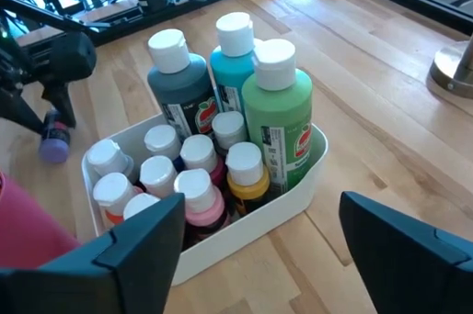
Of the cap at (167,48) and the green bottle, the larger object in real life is the green bottle.
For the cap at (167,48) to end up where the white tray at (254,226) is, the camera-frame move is 6.4 centimetres to the right, 13.9 centimetres down and 4.5 centimetres forward.
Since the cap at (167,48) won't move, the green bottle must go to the left in the image to meet it.
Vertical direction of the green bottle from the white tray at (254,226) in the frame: up
